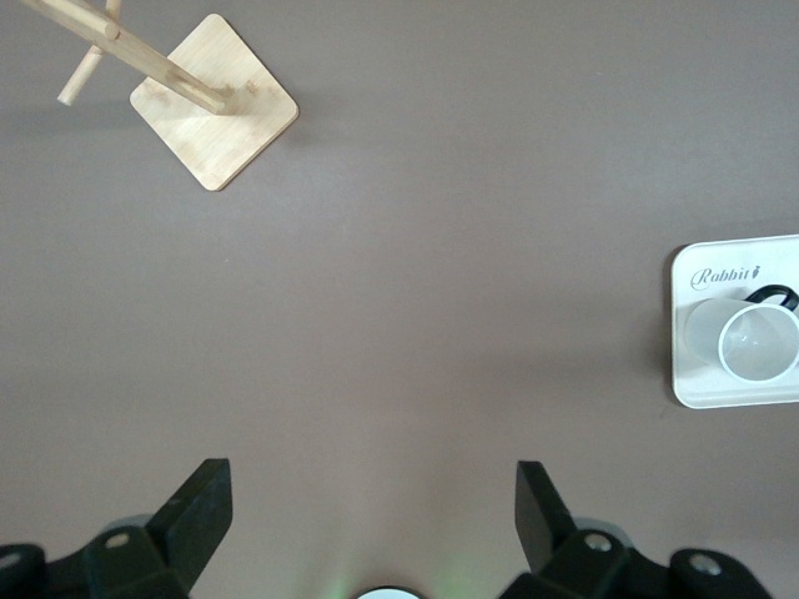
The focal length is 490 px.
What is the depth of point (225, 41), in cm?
60.2
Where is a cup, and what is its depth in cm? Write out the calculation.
Position in the image: (747, 337)
Opposite edges: (741, 300), (741, 379)
Apparent size = 379 - 300 = 79 px
Physical size ≈ 9.5 cm
Distance from the camera = focal length · physical size / apparent size = 490 · 9.5 / 79 = 58.9 cm
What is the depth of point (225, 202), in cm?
64.1
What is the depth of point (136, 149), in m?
0.636
